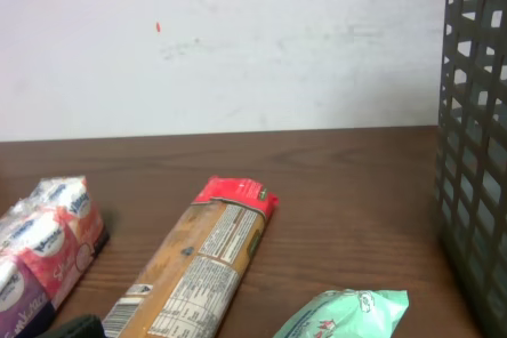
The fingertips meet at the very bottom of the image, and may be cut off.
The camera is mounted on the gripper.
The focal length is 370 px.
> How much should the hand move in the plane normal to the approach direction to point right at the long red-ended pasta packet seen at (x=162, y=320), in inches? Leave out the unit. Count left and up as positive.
[+3.4, -4.7]
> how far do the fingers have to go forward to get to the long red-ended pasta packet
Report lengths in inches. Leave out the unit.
5.2
